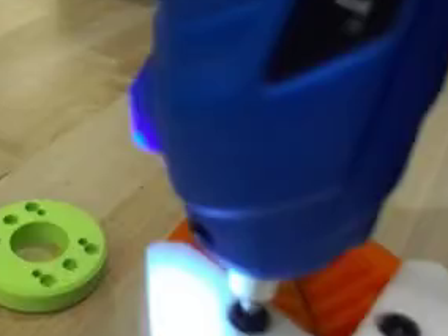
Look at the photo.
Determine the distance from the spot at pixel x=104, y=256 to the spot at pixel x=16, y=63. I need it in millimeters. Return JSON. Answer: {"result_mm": 308}
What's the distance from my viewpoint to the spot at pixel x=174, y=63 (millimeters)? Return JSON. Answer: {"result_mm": 110}
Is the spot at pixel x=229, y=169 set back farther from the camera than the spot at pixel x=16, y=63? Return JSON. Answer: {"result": false}
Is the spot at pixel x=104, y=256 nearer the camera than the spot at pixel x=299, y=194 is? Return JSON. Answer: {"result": false}
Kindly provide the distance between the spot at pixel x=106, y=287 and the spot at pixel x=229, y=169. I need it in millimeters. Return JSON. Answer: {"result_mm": 274}
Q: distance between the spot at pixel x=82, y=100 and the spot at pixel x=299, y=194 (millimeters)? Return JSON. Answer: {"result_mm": 460}
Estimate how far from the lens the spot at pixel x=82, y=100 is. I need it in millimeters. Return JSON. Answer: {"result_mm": 545}
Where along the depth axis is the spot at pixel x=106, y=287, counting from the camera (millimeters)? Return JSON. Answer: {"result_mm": 365}
